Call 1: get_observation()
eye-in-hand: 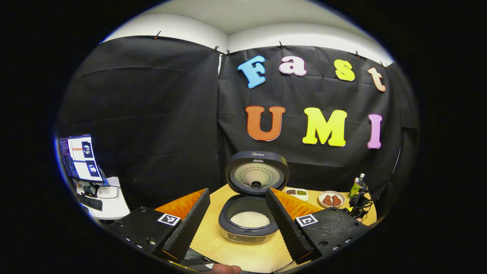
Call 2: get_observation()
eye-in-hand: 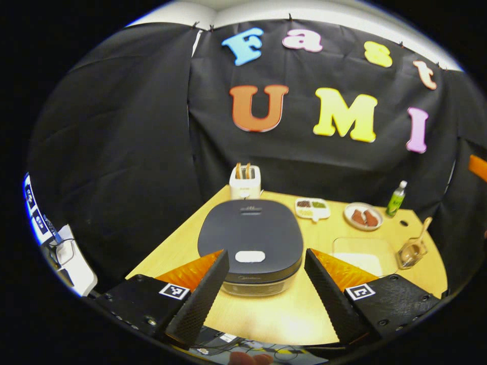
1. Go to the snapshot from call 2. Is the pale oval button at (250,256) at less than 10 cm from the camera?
no
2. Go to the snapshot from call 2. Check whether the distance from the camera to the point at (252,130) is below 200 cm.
yes
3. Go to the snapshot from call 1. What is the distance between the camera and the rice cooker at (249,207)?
44.0 cm
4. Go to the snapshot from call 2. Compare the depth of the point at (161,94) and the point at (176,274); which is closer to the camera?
the point at (176,274)
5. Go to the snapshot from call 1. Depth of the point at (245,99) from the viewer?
92.8 cm
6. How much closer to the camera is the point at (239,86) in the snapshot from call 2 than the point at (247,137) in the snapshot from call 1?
23.7 cm
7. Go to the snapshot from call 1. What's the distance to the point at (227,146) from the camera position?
102.0 cm
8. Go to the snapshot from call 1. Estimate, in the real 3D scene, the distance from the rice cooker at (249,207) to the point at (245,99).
84.0 cm
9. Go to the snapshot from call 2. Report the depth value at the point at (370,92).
49.9 cm
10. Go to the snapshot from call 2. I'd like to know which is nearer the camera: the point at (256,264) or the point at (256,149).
the point at (256,264)
